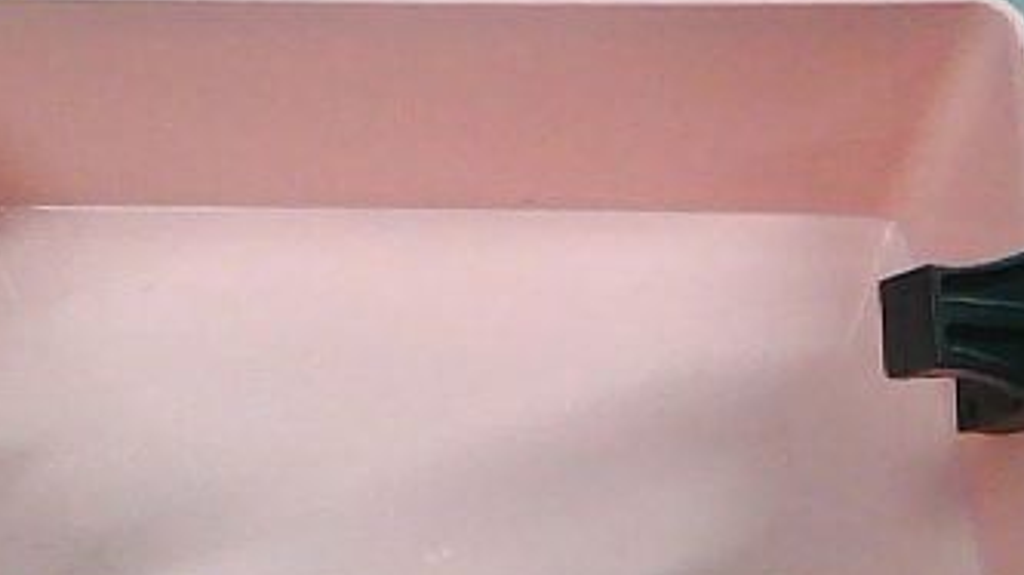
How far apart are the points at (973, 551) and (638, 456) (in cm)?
9.6
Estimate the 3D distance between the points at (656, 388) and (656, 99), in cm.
8.6
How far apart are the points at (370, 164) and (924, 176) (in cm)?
17.2
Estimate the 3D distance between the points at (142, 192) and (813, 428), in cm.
21.8
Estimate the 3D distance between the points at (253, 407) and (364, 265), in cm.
5.8
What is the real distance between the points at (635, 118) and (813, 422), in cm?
10.4
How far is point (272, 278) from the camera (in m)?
0.47
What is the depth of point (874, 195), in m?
0.48
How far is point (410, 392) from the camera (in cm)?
44.7
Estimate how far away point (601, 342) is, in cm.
45.9
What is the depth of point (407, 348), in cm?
45.6
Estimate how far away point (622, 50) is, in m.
0.43
